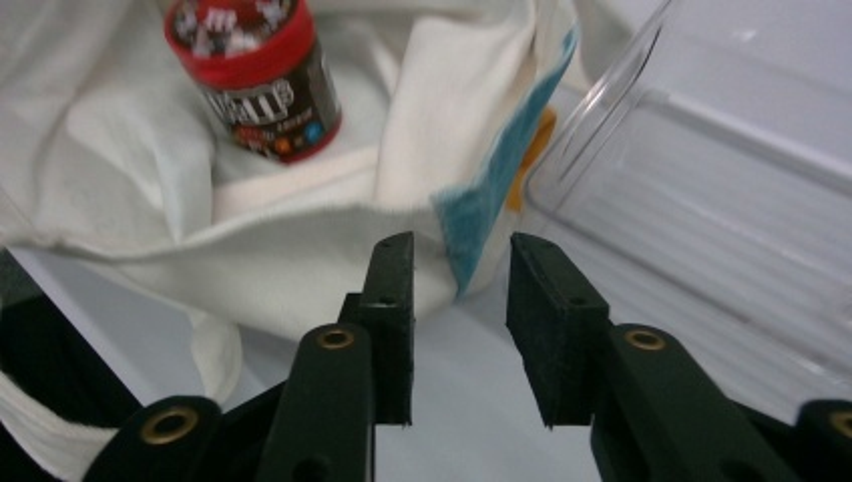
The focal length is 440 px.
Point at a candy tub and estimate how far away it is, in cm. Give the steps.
Pixel: (256, 77)
Opposite edges: (202, 92), (323, 55)
Apparent size = sqrt((323 - 202)^2 + (92 - 55)^2) = 127 px
Physical size: about 5.8 cm
Depth = focal length * physical size / apparent size = 440 * 5.8 / 127 = 20.1 cm
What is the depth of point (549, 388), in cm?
7.9
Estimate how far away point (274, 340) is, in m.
0.201
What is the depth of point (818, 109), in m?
0.236
